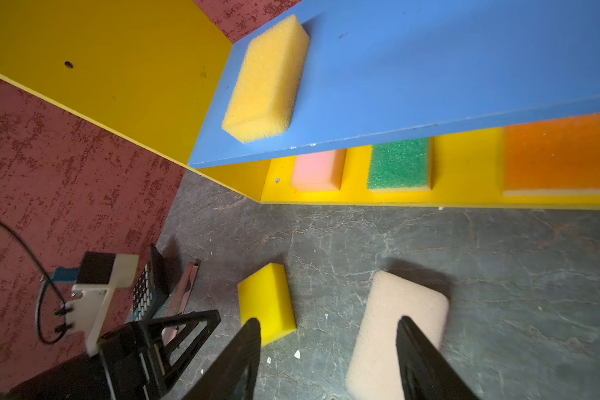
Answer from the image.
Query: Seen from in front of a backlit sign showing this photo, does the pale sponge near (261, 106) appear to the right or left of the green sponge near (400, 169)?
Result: left
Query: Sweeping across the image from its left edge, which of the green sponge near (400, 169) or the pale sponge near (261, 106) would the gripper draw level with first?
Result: the pale sponge
